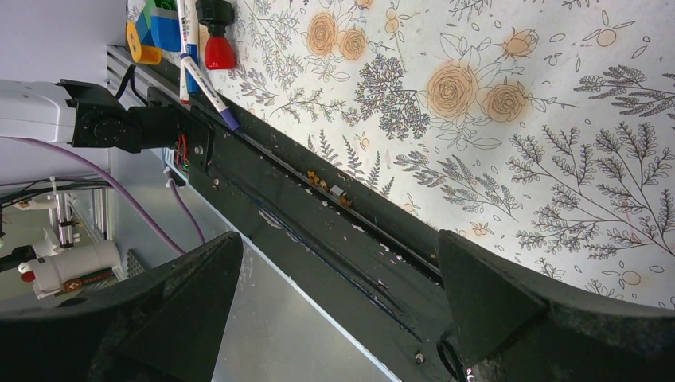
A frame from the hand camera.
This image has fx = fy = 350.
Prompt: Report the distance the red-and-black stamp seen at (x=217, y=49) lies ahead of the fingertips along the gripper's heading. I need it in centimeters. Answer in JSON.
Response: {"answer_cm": 31.1}

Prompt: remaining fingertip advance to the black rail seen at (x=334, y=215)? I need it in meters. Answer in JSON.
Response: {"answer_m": 0.136}

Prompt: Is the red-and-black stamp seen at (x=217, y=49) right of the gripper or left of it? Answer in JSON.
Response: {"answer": "left"}

